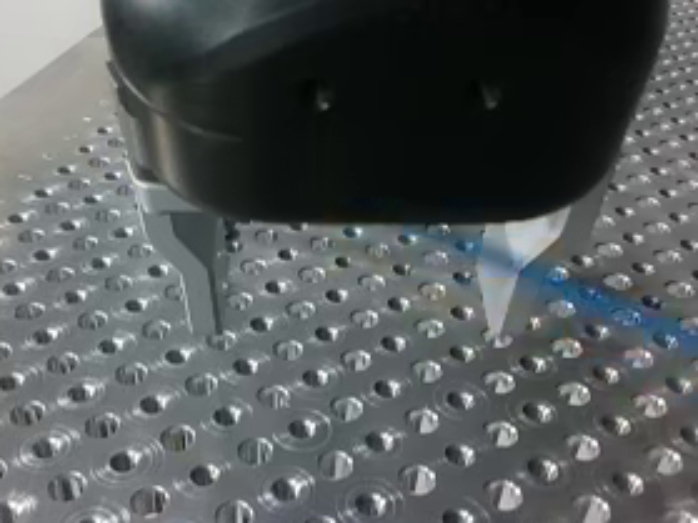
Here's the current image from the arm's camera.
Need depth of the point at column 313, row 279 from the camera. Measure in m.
0.255
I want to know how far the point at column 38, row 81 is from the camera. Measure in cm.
38.0
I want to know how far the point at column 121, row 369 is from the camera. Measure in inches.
8.3
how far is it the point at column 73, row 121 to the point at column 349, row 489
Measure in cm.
23.9
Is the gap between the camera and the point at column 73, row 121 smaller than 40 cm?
yep
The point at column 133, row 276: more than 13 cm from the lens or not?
yep
